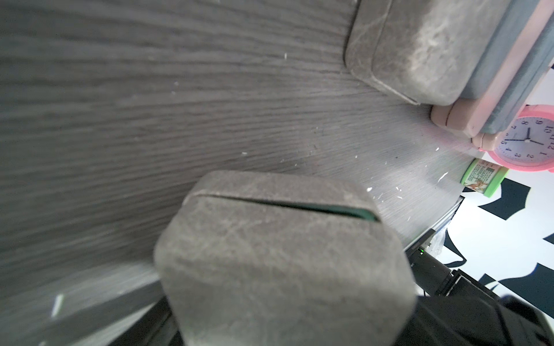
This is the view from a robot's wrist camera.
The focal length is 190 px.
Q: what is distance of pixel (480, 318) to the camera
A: 0.088 metres.
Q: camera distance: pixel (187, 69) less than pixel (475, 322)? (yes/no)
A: Yes.
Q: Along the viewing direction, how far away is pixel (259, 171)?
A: 0.086 metres.
